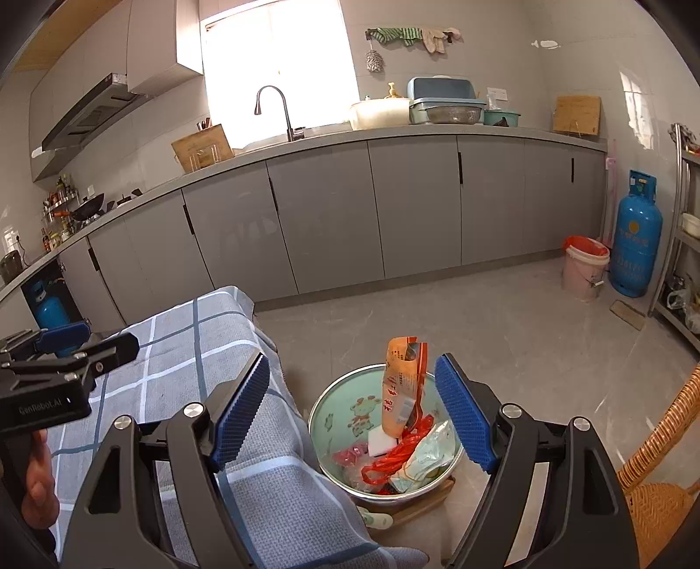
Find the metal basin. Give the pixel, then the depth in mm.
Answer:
(333, 420), 402 mm

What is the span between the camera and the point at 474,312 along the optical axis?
110.1cm

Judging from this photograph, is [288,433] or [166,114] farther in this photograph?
[166,114]

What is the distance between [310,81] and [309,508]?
70.73 inches

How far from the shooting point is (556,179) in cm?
108.7

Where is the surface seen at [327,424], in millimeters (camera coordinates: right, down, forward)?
(-36, 216, 388)

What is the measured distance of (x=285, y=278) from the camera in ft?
4.133

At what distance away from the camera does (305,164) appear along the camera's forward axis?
1.016m

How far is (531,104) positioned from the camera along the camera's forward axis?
1329mm

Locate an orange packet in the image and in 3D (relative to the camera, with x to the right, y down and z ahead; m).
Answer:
(400,385), at (0.074, 0.144, 0.374)

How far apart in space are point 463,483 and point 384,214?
1.047m

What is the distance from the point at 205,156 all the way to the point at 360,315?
1274 mm

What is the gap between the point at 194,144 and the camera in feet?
4.094

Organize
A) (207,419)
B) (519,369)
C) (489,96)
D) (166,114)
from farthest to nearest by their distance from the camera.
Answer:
(166,114) > (489,96) > (519,369) > (207,419)

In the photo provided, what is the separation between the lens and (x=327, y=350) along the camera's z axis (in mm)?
1063

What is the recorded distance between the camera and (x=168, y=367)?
0.331 metres

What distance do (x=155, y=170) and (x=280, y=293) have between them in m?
1.314

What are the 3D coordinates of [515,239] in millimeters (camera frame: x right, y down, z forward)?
(889, -263, 1253)

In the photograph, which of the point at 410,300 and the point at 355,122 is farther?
the point at 410,300
